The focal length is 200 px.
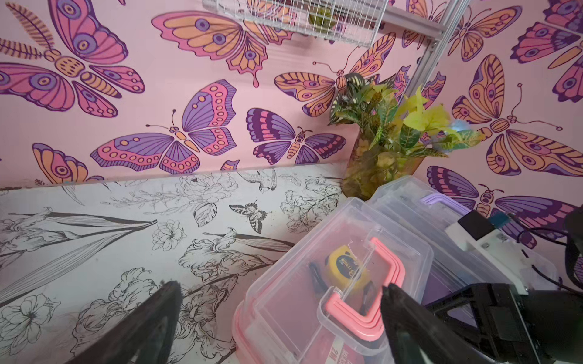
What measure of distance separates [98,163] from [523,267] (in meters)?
0.714

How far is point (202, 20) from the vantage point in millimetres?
391

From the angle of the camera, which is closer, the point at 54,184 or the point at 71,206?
the point at 71,206

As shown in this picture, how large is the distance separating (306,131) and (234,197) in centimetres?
29.8

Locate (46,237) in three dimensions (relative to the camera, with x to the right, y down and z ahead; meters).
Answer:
(-0.377, 0.089, 0.324)

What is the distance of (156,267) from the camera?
1.055ft

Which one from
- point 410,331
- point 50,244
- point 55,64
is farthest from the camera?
point 55,64

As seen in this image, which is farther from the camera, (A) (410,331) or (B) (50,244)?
(B) (50,244)

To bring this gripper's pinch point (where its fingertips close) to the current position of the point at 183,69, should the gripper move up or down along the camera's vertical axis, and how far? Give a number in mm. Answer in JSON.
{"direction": "up", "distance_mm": 260}

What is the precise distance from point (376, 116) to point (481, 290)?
1.082 feet

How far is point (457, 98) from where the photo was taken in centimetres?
60.7

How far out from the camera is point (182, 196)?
44.9 centimetres

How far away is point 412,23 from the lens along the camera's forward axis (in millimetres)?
545

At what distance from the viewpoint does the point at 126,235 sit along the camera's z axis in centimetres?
35.4

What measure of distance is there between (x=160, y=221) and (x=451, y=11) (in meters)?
0.902

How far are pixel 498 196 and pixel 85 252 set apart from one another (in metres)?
0.909

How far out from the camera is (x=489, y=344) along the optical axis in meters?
0.216

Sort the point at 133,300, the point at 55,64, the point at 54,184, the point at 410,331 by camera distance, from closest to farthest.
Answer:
the point at 410,331, the point at 133,300, the point at 55,64, the point at 54,184

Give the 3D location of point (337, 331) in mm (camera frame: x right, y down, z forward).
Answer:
(54, 140, 198)

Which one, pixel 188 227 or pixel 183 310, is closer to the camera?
pixel 183 310

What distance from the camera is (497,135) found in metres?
0.534

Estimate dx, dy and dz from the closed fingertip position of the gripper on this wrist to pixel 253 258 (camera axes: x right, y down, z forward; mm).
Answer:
(-51, 85, 270)

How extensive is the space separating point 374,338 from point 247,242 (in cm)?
25.2

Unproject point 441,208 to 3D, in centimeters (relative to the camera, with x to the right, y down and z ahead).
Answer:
(29.2, 5.3, 37.2)

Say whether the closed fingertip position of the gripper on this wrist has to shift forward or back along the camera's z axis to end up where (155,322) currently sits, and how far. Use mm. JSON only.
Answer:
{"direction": "back", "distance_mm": 18}

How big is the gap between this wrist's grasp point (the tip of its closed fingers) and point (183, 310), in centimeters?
26.4

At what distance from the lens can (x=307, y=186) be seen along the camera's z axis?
1.870ft
